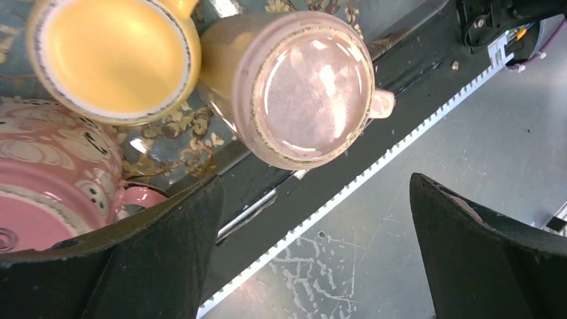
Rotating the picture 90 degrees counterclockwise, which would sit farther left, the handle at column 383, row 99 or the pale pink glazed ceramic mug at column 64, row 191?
The handle.
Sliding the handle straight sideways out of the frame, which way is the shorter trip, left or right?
Right.
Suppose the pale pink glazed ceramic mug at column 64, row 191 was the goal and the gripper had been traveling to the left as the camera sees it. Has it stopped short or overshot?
Stopped short.
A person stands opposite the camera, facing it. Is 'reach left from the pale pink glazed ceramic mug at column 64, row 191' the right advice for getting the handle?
Yes.
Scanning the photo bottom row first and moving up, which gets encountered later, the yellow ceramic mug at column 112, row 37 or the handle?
The yellow ceramic mug.
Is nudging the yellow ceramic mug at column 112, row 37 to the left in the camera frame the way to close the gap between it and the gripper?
No.
